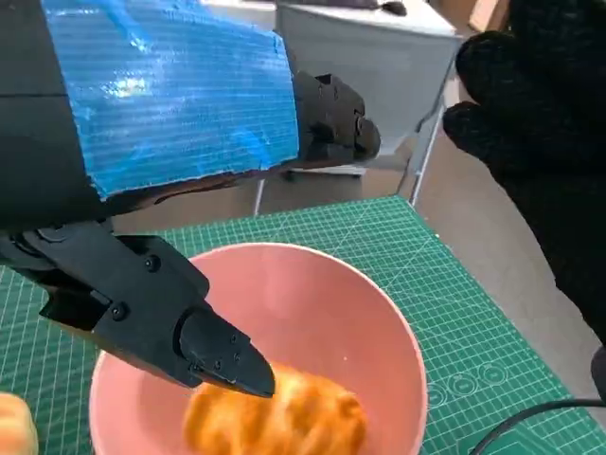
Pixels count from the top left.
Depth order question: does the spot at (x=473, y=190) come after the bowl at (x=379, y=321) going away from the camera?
yes
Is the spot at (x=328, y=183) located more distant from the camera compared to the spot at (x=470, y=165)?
no
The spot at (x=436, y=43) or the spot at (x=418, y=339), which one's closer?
the spot at (x=418, y=339)
